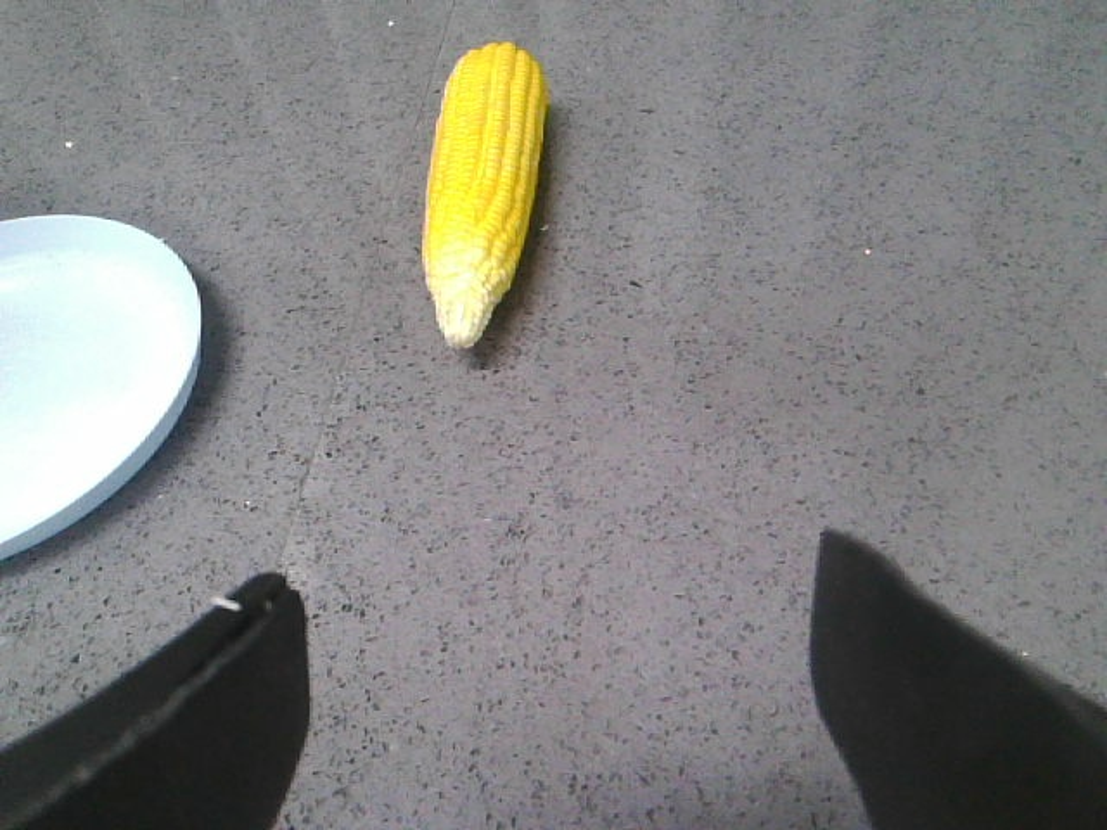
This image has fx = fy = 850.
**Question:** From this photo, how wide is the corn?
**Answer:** 4.6 centimeters

